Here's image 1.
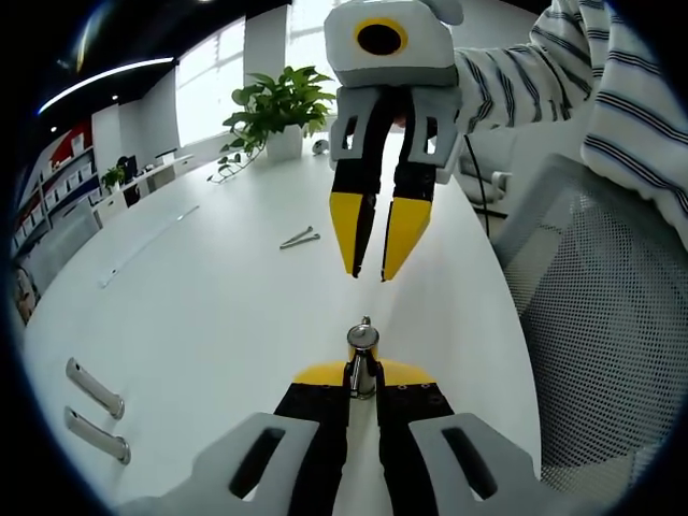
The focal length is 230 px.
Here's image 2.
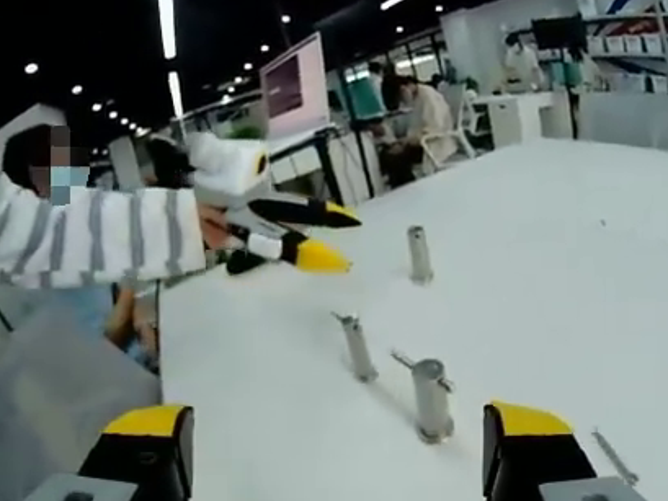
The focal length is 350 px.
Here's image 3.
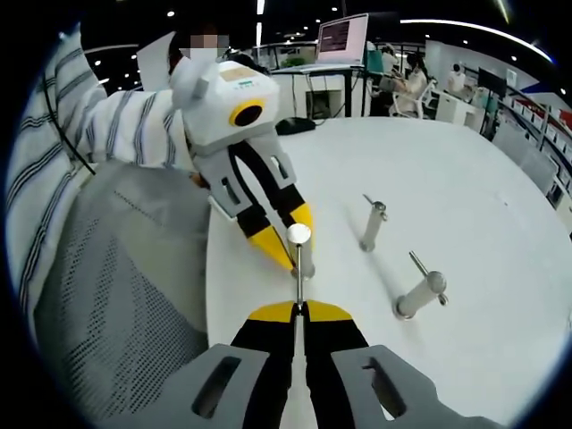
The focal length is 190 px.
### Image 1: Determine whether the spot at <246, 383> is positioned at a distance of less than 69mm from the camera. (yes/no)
No.

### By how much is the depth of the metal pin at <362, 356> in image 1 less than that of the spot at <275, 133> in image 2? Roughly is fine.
910mm.

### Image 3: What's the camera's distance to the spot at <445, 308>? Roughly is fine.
Roughly 137mm.

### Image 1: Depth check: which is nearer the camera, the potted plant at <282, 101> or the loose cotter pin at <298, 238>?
The loose cotter pin.

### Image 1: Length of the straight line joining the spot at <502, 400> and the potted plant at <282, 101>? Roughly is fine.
Roughly 842mm.

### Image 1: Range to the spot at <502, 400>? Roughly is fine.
Roughly 114mm.

